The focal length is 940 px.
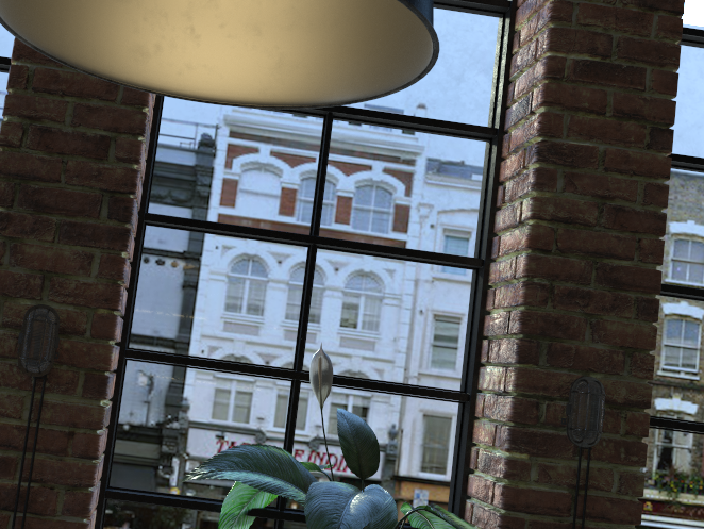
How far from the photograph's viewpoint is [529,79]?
2.35 meters

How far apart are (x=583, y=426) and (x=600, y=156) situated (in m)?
0.62

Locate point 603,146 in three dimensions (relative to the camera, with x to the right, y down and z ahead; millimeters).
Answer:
(573, -272, 2272)

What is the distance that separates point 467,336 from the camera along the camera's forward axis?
245cm

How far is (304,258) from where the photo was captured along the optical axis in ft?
7.84

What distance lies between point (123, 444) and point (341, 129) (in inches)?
38.3

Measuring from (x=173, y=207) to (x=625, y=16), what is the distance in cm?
116

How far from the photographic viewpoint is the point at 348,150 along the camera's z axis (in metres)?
2.44

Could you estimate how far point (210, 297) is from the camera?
2331mm

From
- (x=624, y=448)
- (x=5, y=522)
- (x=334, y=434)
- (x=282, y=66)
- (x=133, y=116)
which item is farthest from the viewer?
(x=334, y=434)

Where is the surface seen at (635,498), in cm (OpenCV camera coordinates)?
(63, 52, 219)

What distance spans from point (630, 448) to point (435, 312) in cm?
56

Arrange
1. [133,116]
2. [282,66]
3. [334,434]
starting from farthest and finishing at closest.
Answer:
[334,434] → [133,116] → [282,66]

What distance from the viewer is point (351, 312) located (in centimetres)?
240

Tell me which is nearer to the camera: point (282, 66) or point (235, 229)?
point (282, 66)

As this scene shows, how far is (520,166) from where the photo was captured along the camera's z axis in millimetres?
2322

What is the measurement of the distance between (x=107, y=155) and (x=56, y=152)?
11 centimetres

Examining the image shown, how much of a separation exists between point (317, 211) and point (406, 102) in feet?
1.24

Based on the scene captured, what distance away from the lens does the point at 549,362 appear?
7.15 ft

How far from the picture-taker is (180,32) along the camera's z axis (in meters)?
1.34

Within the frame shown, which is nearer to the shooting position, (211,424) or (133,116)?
(133,116)

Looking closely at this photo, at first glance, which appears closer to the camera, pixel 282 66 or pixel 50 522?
pixel 282 66

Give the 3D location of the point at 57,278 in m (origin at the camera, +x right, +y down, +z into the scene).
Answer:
(-0.64, 0.03, 1.98)
